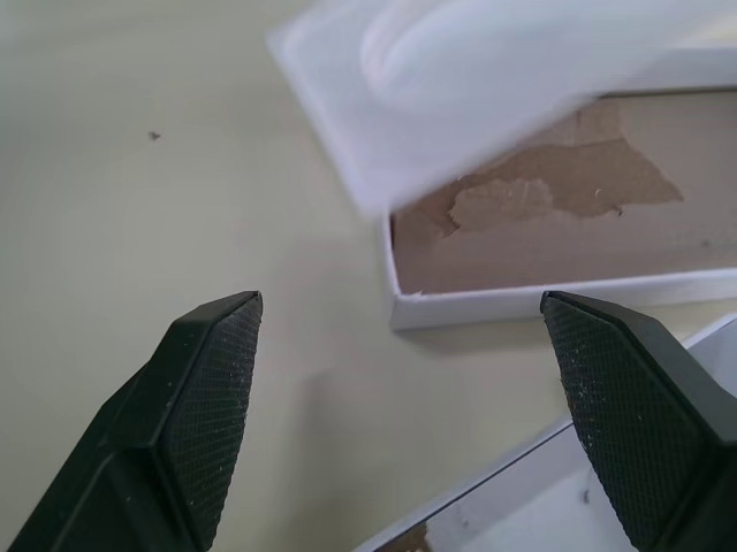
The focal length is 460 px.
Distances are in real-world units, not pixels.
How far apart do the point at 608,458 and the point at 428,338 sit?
2.47 inches

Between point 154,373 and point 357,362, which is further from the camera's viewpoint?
point 357,362

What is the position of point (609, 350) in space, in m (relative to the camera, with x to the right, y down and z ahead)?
(0.041, 0.012, 0.075)

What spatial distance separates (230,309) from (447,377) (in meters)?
0.067

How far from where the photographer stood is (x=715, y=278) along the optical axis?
131 mm

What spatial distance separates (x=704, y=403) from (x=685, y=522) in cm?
1.7

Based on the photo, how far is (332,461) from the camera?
11.2 cm

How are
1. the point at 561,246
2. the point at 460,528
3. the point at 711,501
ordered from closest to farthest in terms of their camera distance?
the point at 711,501, the point at 460,528, the point at 561,246

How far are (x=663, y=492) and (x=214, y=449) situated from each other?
66 mm

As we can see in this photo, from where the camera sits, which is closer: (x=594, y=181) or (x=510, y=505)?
(x=510, y=505)

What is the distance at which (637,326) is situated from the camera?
0.241 ft

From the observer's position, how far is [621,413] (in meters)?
0.071

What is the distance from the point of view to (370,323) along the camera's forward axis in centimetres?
13.4

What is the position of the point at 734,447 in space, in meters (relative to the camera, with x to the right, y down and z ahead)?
(0.044, 0.020, 0.053)

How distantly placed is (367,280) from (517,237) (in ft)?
0.167

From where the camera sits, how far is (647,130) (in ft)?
0.559

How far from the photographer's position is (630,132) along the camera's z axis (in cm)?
17.0

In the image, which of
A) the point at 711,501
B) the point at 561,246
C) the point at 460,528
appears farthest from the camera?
the point at 561,246

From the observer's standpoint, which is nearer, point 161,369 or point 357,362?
point 161,369

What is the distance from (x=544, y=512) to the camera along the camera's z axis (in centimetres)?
11.0

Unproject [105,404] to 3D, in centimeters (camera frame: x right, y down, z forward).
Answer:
(-3.5, 1.7, 6.1)

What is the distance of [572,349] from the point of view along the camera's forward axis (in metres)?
0.088
